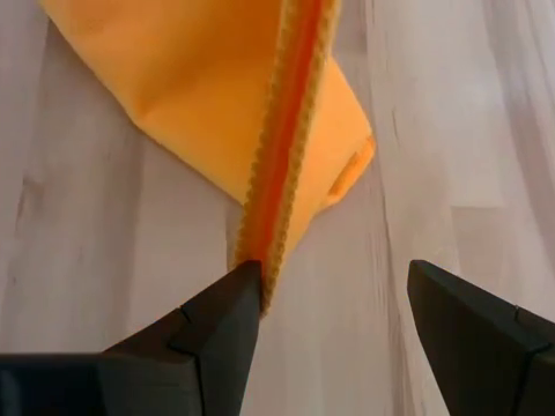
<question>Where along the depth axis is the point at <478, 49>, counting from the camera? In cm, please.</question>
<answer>Looks like 27.5 centimeters.</answer>
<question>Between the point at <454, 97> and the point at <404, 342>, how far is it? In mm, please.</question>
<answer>They're about 170 millimeters apart.</answer>
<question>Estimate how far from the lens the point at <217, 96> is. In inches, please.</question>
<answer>The camera is 7.2 inches from the point at <217, 96>.</answer>
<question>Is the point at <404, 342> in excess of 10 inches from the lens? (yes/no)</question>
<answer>no</answer>
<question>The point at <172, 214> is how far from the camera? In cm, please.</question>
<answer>Looks like 19.0 centimeters.</answer>
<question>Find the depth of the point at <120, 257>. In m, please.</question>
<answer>0.180 meters, roughly.</answer>
